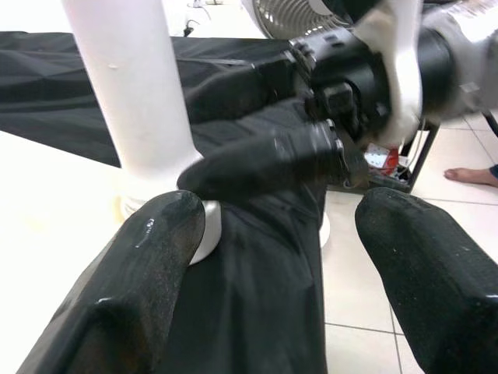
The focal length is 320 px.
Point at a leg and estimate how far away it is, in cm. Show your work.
Position in the image: (133, 93)
Endpoints: (101, 107), (181, 85)
Apparent size = sqrt((181 - 101)^2 + (107 - 85)^2) = 83 px
Actual size ≈ 3.7 cm
Depth = focal length * actual size / apparent size = 320 * 3.7 / 83 = 14.3 cm
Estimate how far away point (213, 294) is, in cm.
16.9
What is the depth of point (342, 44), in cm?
15.0
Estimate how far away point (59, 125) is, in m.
0.29
